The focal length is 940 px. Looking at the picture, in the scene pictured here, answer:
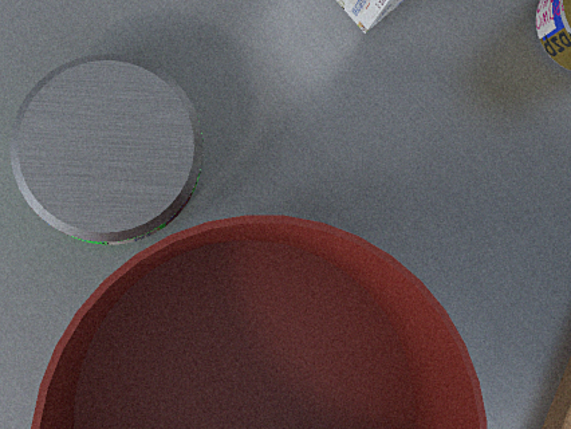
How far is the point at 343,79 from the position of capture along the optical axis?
465mm

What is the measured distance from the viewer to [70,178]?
16.25 inches

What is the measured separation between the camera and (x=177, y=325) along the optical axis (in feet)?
1.456

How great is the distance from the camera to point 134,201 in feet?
1.362

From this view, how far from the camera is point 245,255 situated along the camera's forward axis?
450 millimetres

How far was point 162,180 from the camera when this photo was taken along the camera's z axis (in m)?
0.417

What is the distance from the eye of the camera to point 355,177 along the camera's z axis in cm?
46.2

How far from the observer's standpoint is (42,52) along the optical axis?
1.477ft
